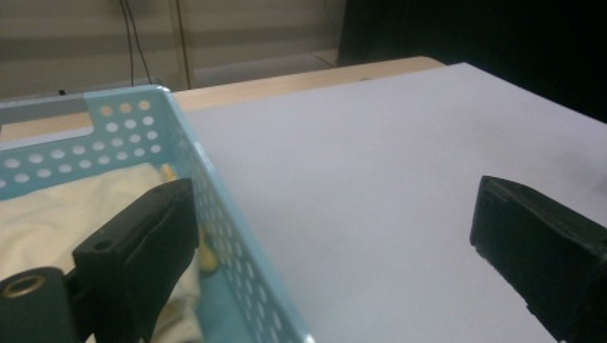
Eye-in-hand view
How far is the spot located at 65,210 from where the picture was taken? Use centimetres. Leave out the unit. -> 22.3
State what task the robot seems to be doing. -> It seems to be handling cloth in or near a basket on a table.
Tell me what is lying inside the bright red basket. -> The basket is blue, not red; cream cloth is inside.
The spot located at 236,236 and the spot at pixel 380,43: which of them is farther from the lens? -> spot at pixel 380,43
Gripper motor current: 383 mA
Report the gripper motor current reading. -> 383 mA
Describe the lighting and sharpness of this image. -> Dim and somewhat blurry.
